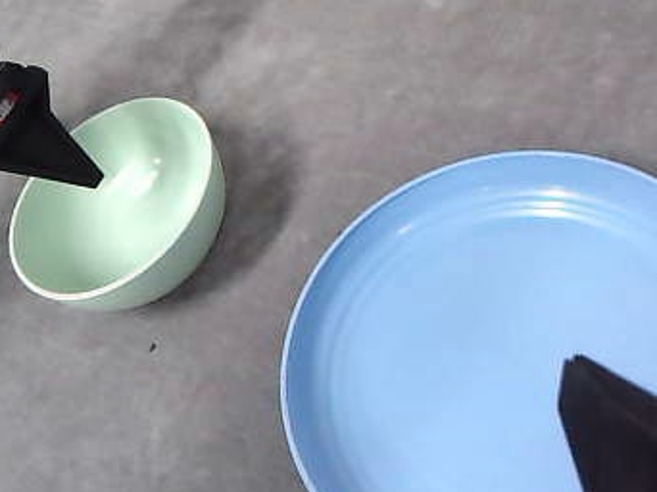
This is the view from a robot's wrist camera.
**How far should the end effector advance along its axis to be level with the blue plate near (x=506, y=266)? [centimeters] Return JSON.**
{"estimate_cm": 25.3}

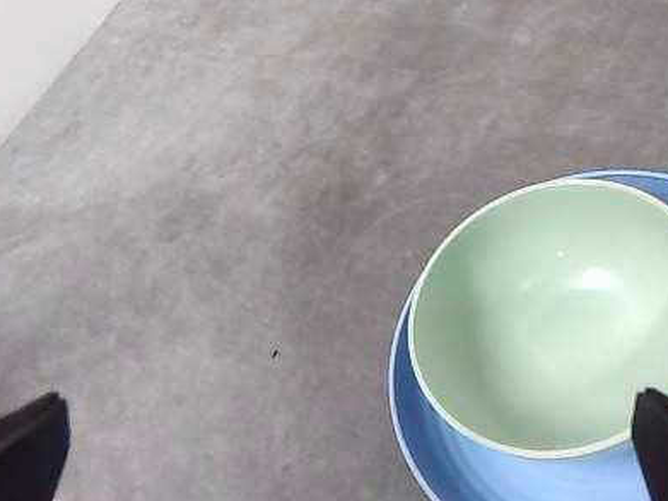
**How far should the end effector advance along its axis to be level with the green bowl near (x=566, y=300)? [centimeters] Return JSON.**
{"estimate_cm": 25.2}

